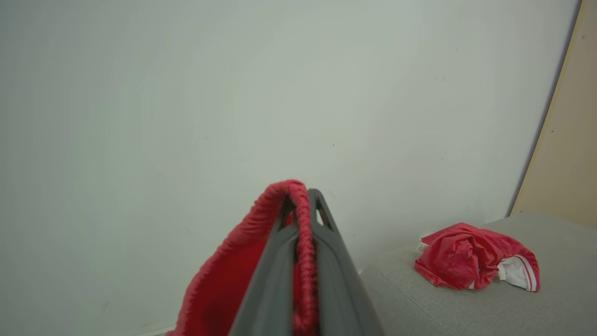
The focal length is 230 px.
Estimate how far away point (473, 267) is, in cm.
46.1
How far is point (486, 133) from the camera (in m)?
1.038
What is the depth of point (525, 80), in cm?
106.5
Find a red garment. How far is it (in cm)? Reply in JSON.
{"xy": [465, 253], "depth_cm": 46.8}
